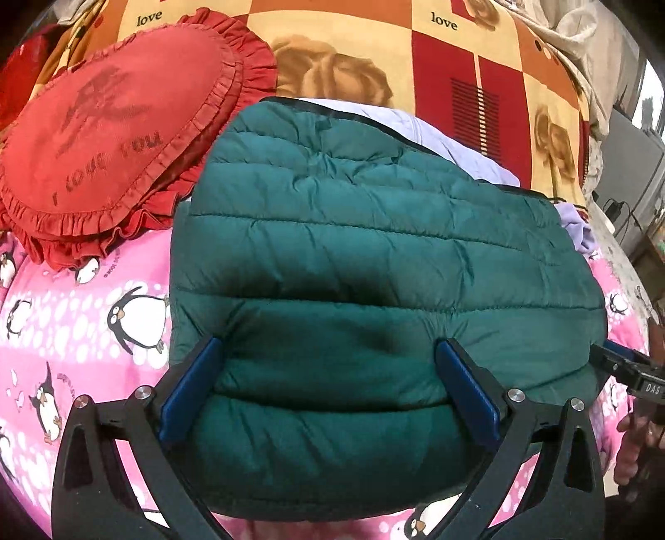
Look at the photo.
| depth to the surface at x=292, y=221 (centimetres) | 13 |
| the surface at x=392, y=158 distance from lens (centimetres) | 19 |
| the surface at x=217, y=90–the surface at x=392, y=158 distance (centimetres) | 22 |
